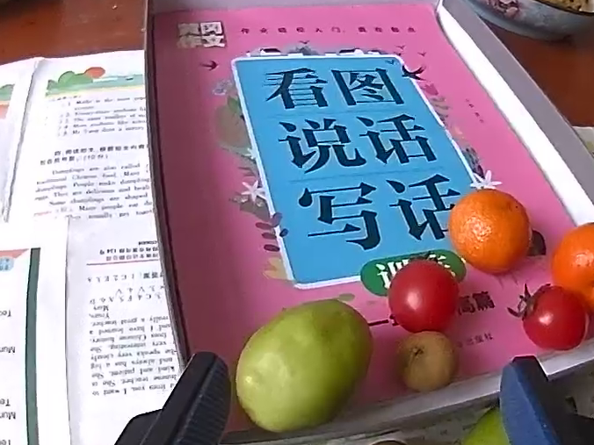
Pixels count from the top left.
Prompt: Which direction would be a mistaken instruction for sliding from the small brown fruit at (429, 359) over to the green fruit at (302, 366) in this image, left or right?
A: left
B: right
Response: B

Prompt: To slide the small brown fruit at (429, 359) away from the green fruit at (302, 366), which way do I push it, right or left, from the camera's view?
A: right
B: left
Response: A

